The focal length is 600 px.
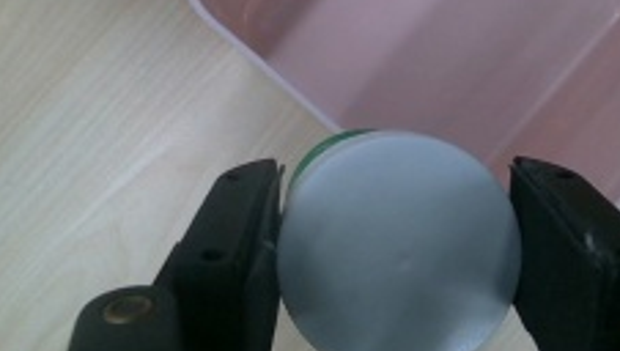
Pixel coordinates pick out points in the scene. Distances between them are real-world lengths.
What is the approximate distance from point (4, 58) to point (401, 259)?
272mm

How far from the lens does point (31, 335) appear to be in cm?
31.1

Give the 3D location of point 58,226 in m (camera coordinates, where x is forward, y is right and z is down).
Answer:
(0.306, -0.126, 0.026)

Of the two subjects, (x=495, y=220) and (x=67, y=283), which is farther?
(x=67, y=283)

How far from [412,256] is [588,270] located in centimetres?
2.7

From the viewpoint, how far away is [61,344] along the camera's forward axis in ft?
1.023

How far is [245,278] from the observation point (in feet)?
0.248

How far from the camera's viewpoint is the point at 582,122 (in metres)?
0.254

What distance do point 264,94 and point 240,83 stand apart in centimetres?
1.4

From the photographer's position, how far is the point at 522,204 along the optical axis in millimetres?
95

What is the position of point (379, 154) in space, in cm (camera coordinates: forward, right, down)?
(9.2, 1.1, -0.3)

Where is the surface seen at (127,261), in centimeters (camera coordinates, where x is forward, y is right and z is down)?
(30.9, -9.3, 4.4)

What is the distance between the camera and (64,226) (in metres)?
0.306

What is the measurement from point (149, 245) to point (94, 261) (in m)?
0.029

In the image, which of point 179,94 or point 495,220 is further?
point 179,94

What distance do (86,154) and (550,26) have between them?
0.808 feet

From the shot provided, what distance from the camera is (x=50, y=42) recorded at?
0.977 ft

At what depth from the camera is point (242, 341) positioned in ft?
0.247

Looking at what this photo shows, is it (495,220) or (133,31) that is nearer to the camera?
(495,220)

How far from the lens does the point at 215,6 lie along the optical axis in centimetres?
20.1
